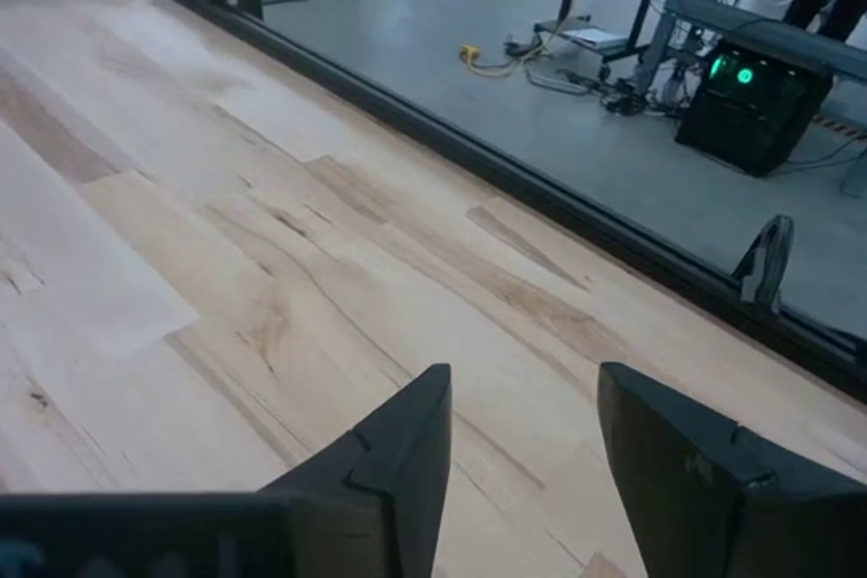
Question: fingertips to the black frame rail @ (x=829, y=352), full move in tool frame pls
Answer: Move 7.8 inches right, 3.4 inches down and 7.0 inches forward.

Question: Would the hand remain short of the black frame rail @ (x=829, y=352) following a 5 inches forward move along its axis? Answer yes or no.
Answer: Yes

